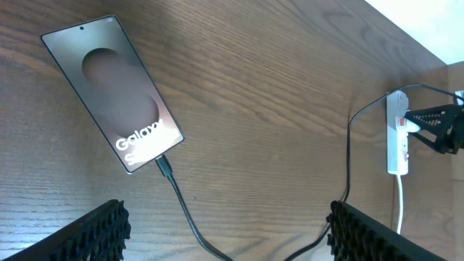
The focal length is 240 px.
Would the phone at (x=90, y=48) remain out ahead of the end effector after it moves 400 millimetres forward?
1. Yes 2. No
2
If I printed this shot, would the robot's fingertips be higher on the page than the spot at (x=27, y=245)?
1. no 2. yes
2
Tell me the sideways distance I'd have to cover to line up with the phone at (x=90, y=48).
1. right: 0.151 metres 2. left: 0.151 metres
2
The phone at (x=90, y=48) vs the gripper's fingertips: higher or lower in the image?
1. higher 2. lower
1
